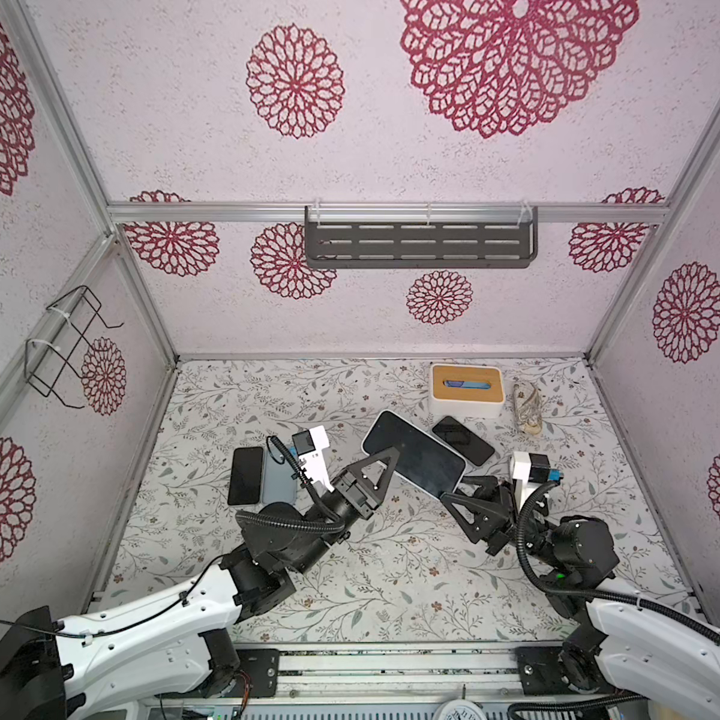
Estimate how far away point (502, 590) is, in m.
0.853
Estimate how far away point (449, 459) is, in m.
0.645
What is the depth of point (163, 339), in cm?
119.6
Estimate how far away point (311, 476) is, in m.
0.606
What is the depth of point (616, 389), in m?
1.190
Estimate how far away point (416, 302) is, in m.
1.161
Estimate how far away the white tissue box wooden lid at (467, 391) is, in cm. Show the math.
Edge pixels: (428, 391), (506, 391)
Real size: about 18.8 cm
Size in pixels = 506 - 428 = 78 px
Focal length: about 450 px
Distance = focal length * real size / size in pixels = 450 * 18.8 / 78 = 108.5 cm
